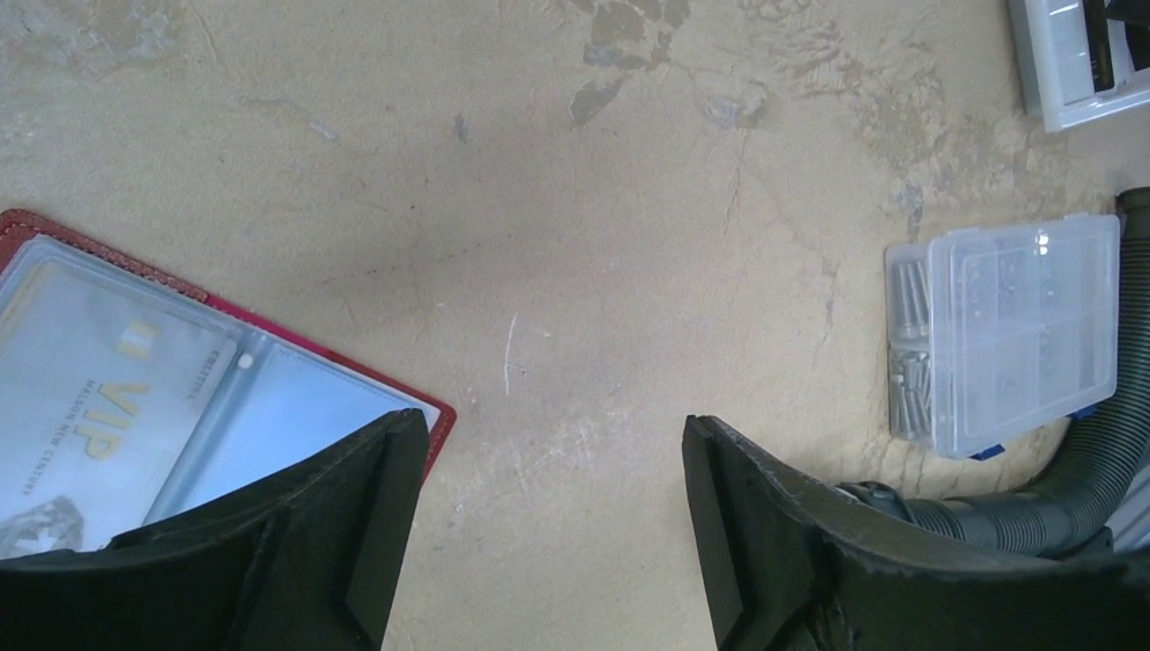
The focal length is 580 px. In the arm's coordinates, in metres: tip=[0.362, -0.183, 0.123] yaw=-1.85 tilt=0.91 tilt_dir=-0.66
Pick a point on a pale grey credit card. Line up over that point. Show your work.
Pale grey credit card: at (113, 365)
Going straight down, the gripper lands at: (452, 383)
Error right in the picture ≈ -0.113 m
Error up in the picture ≈ 0.011 m
Picture right, in the arm's axes = (cos(yaw), sin(yaw)) = (cos(-1.85), sin(-1.85)) = (-0.276, -0.961)
Picture up, in the arm's axes = (-sin(yaw), cos(yaw)) = (0.961, -0.276)
Move = error right · picture right + error up · picture up = -0.113 · (-0.276, -0.961) + 0.011 · (0.961, -0.276) = (0.042, 0.106) m
Target = tip + move = (0.362, -0.183) + (0.042, 0.106) = (0.404, -0.077) m
Distance to move = √(0.042² + 0.106²) = 0.114 m
Lined up to begin with (within 0.02 m)? 0.114 ≥ 0.02, so no
